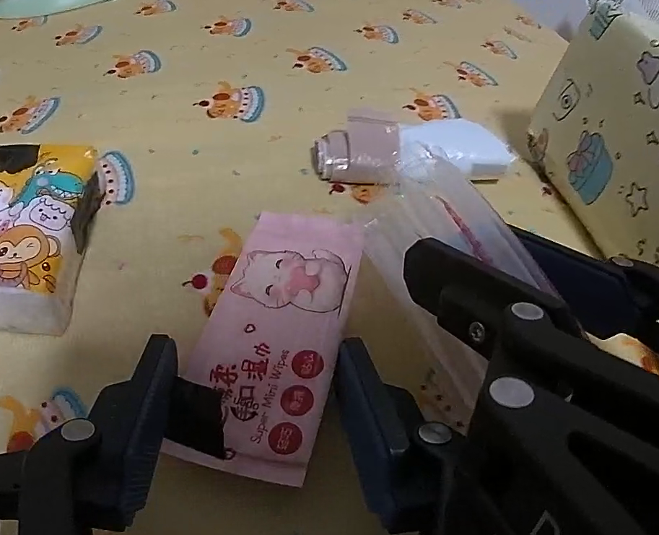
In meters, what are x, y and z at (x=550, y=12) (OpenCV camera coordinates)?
(0.463, -0.479, 0.697)

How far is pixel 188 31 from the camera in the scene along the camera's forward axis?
28.0 cm

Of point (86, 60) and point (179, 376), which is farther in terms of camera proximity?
point (86, 60)

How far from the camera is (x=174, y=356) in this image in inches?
4.35

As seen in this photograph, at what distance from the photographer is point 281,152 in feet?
0.658

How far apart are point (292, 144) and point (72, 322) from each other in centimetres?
12.9

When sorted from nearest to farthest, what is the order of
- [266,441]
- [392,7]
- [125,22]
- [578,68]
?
[266,441]
[578,68]
[125,22]
[392,7]

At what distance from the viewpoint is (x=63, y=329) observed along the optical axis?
12.4 centimetres

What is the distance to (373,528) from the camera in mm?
107

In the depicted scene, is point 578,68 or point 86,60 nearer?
point 578,68

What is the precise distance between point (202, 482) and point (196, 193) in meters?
0.115

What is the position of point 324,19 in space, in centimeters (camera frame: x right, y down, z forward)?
(0.2, -20.1, 32.3)

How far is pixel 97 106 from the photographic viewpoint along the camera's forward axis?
20.6 centimetres

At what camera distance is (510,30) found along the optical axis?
0.398 m

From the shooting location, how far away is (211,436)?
0.351ft

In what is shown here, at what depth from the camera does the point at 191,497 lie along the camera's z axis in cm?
10.4

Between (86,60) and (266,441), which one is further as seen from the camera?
(86,60)

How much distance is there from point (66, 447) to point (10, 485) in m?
0.014

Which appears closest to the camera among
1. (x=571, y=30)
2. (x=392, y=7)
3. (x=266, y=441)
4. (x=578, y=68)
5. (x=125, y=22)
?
(x=266, y=441)

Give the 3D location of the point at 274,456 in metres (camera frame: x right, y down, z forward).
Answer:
(-0.013, 0.049, 0.108)

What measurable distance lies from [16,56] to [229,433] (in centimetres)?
30.5

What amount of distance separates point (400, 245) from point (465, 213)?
0.024 metres

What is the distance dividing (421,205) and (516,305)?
0.055 metres
